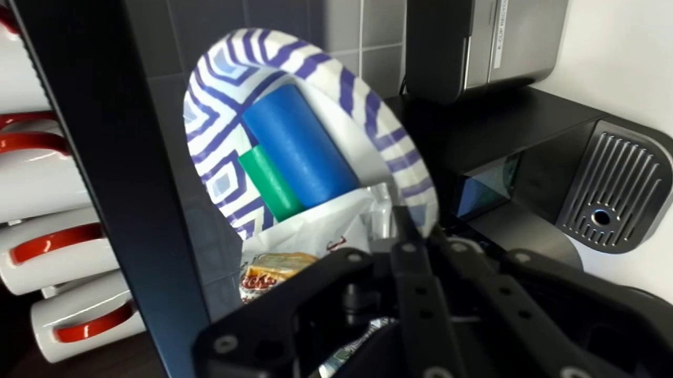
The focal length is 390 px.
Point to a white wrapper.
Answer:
(326, 222)

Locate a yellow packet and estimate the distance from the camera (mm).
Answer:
(279,268), 187 mm

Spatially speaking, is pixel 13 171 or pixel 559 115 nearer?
pixel 13 171

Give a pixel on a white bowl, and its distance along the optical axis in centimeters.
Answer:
[381, 126], 13.1 centimeters

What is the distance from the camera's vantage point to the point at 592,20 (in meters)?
0.558

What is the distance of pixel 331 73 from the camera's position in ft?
0.429

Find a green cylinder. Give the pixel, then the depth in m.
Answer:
(269, 184), 0.214 m

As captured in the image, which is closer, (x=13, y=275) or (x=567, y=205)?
(x=13, y=275)

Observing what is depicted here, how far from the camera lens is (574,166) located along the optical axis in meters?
0.595

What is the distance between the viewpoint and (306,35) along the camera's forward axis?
2.061 feet

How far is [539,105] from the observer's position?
1.901 feet

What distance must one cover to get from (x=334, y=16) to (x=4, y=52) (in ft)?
1.495

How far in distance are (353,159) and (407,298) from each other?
0.104 meters

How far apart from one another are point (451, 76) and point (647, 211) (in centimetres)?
32.7

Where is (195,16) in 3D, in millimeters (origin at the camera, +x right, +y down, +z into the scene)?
(-196, -239, 529)

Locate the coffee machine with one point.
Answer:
[504,121]

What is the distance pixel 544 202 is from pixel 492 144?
0.238 m

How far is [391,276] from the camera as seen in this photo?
0.118 m

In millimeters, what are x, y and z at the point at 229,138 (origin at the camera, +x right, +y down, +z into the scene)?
(-62, -30, 218)

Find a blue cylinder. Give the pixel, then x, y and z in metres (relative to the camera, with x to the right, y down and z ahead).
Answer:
(299, 144), at (-0.019, -0.022, 0.186)

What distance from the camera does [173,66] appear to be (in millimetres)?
543

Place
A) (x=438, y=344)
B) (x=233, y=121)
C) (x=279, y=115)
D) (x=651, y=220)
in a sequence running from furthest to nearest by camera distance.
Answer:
(x=651, y=220) → (x=233, y=121) → (x=279, y=115) → (x=438, y=344)

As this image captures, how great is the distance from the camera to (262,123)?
190 mm
